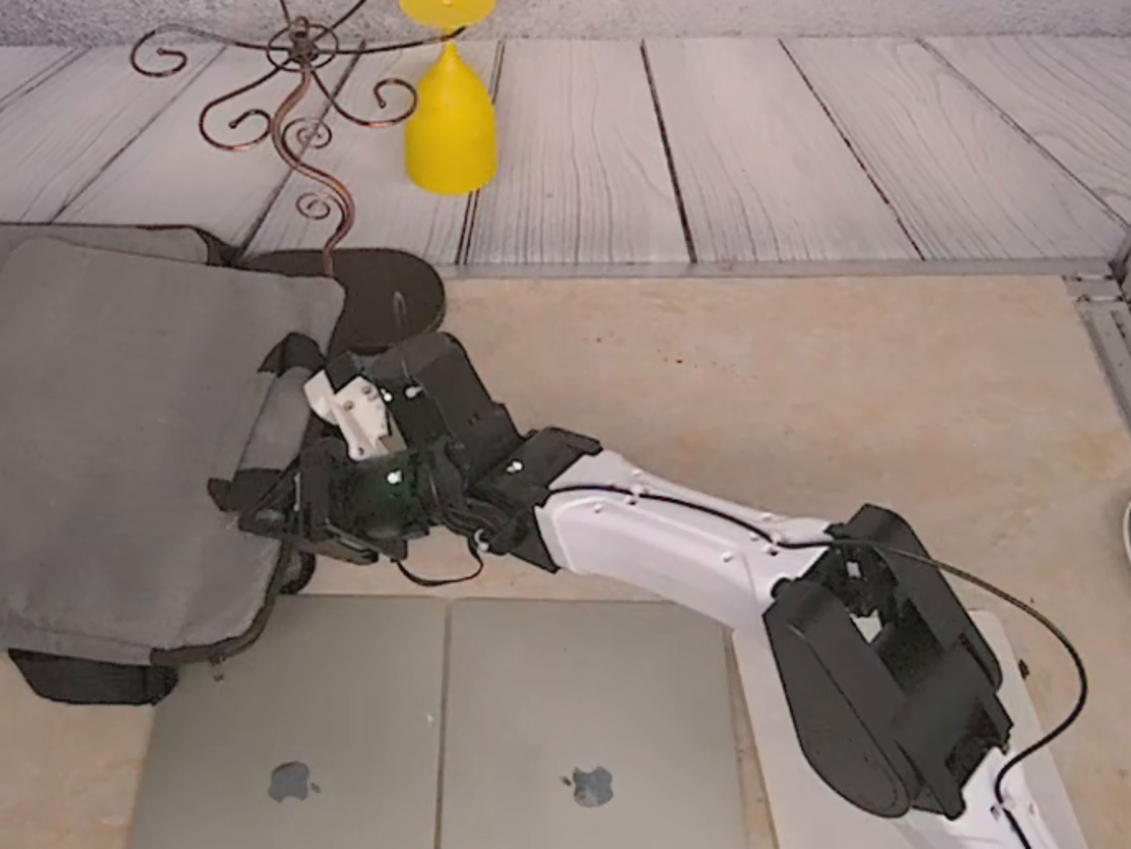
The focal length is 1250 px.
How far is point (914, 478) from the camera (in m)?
1.090
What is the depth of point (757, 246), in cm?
126.4
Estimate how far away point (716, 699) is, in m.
0.939
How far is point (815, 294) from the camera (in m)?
1.225
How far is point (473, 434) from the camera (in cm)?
78.8
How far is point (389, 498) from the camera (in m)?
0.831
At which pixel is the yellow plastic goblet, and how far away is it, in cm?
(449, 117), 101.0 cm
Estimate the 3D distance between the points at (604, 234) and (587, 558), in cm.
57.1
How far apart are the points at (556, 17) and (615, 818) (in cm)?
64.8
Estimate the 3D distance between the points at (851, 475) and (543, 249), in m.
0.375
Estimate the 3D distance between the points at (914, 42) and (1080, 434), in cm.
37.8
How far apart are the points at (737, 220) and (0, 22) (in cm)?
70.4
